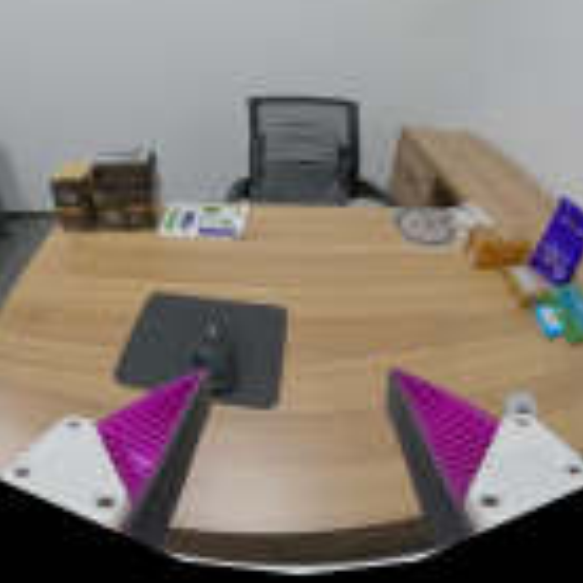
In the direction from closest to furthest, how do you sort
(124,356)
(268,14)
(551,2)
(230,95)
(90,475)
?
1. (90,475)
2. (124,356)
3. (551,2)
4. (268,14)
5. (230,95)

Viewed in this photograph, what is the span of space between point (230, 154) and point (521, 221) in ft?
5.03

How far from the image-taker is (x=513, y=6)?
3.451 ft

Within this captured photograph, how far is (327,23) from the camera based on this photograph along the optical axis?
1.46 meters

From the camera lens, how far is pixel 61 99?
1.58m

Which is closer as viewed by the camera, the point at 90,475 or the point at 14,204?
the point at 90,475

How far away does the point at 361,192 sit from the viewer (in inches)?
54.15

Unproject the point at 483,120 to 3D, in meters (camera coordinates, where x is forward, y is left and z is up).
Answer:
(1.553, -0.986, 0.841)

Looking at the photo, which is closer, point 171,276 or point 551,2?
point 171,276

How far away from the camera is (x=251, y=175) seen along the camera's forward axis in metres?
1.27

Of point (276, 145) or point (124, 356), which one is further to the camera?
point (276, 145)

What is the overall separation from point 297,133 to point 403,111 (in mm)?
959

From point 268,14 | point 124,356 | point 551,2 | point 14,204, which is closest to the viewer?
point 124,356

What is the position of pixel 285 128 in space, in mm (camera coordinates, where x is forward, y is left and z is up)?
(1174, 24, 550)

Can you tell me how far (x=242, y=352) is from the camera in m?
0.58

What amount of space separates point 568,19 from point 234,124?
1711 mm

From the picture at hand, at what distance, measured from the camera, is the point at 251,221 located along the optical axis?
0.87 meters

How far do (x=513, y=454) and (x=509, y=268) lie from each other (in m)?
0.78

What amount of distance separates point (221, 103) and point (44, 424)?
1.75m

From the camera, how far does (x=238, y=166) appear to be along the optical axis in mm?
1981

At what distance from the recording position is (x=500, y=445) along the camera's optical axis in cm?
8.8

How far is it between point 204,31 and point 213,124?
51.4 cm

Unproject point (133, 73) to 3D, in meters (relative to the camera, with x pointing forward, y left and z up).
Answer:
(1.558, 0.848, 1.103)
